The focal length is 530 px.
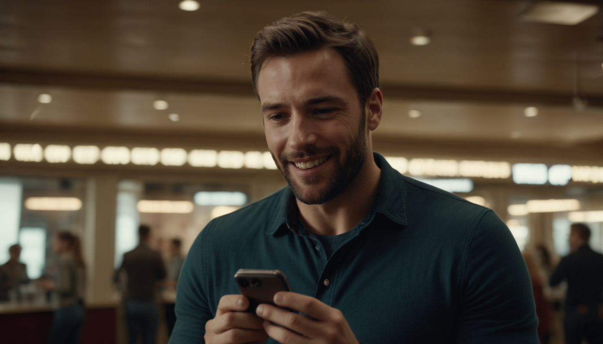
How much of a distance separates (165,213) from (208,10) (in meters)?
4.68

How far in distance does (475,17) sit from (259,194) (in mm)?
4891

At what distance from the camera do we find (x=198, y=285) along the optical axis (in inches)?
49.4

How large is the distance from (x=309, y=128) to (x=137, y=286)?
190 inches

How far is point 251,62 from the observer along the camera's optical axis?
1265 millimetres

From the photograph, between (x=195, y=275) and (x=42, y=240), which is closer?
(x=195, y=275)

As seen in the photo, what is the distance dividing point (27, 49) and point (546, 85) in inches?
203

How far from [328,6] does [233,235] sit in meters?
2.74

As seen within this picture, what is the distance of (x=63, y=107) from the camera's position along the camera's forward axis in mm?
6191

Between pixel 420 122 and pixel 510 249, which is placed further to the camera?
pixel 420 122

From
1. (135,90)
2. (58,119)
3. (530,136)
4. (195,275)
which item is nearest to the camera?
(195,275)

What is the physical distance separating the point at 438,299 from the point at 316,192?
1.08 feet

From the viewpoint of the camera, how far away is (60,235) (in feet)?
17.4

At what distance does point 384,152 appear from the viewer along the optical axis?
832cm

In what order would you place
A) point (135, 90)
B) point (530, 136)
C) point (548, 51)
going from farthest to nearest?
point (530, 136) → point (135, 90) → point (548, 51)

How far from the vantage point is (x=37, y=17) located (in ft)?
12.6

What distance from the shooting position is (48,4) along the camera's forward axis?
3.62 metres

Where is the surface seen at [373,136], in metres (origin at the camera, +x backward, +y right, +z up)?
(-8.39, 1.15, 0.57)

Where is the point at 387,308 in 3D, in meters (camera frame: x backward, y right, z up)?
(-1.05, 0.17, -0.27)

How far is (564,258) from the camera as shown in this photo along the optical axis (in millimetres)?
4980

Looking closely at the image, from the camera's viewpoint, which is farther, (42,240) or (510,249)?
(42,240)

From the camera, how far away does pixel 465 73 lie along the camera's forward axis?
207 inches

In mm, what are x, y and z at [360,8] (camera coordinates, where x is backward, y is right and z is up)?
(-3703, 416, 1146)
